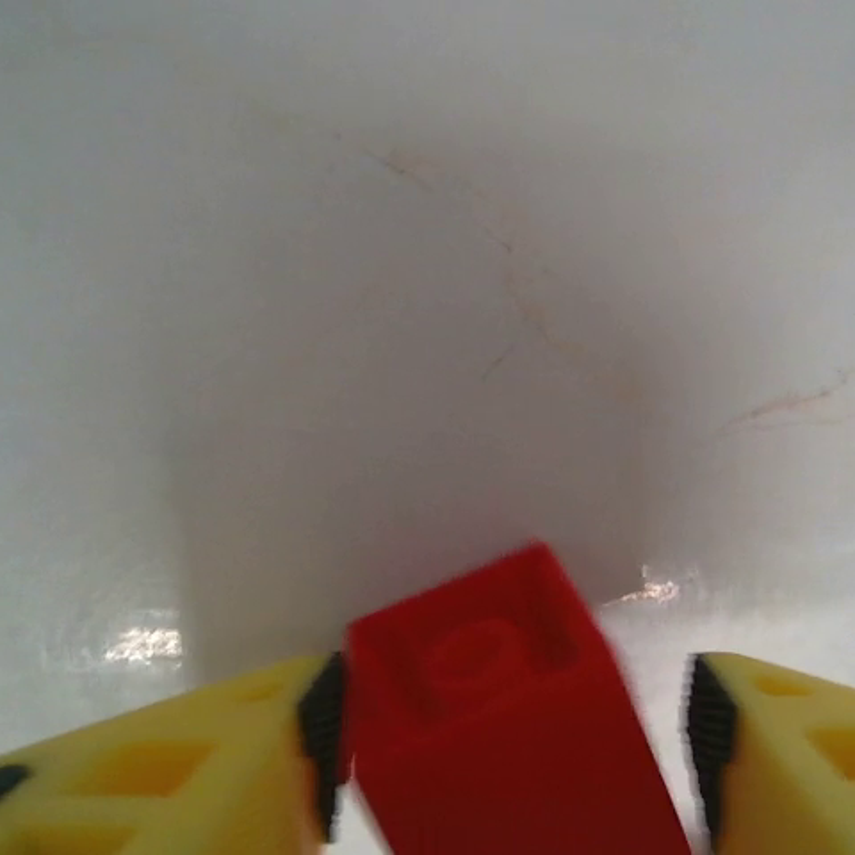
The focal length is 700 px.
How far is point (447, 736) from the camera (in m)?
0.074
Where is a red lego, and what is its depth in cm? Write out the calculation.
Pixel: (496, 734)
Endpoints: (365, 798), (626, 693)
Apparent size = √((626 − 365)² + (798 − 693)²) = 281 px
Actual size ≈ 3.0 cm
Depth = focal length × actual size / apparent size = 700 × 3.0 / 281 = 7.5 cm
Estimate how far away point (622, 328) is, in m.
0.099
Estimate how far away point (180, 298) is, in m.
0.087
